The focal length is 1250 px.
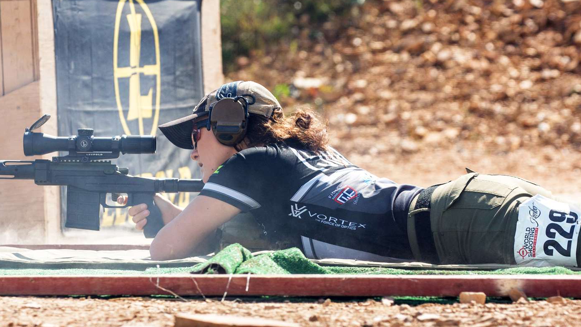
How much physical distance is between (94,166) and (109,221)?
9.89 feet

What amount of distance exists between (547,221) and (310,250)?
127 centimetres

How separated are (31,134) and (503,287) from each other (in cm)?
312

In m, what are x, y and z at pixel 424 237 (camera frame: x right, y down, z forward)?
(0.63, 0.35, 5.86)

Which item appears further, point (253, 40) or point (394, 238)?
point (253, 40)

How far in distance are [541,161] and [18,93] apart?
1073 centimetres

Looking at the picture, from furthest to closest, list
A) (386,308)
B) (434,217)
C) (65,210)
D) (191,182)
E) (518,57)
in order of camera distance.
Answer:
1. (518,57)
2. (65,210)
3. (191,182)
4. (434,217)
5. (386,308)

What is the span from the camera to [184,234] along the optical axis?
6104 millimetres

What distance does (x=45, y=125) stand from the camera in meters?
9.29

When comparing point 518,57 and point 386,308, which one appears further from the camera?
point 518,57

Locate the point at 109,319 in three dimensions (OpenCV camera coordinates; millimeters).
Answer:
(-651, 561, 4495)

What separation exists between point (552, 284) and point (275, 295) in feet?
3.70

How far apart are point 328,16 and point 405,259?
19.0 meters

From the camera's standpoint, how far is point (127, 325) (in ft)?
14.1

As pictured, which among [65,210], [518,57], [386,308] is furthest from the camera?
[518,57]

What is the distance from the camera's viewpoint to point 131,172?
10.6 meters

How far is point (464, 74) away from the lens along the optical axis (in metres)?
21.9

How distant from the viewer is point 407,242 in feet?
19.6

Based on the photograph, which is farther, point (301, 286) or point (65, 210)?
point (65, 210)

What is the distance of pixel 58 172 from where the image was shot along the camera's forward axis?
742 cm

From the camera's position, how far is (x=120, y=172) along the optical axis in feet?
24.1

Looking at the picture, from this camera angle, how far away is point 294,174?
6110 millimetres

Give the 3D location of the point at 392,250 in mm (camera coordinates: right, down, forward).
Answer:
(494, 424, 6059)
